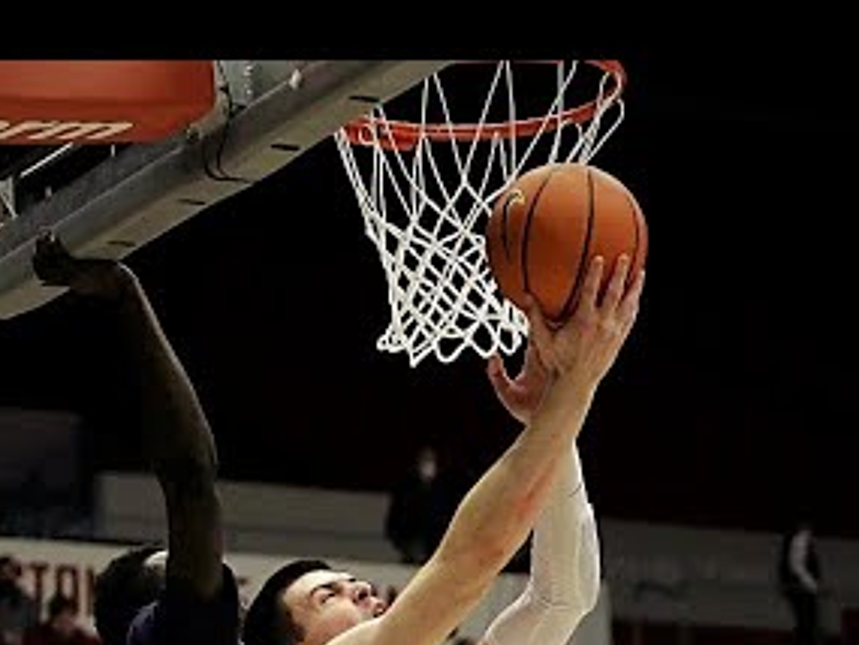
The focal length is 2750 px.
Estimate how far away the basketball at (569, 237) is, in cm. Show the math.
Endpoints: (484, 241), (648, 241)
Actual size ≈ 26.9 cm
Apparent size = 648 - 484 = 164 px
Depth = focal length × actual size / apparent size = 2750 × 26.9 / 164 = 451.1 cm
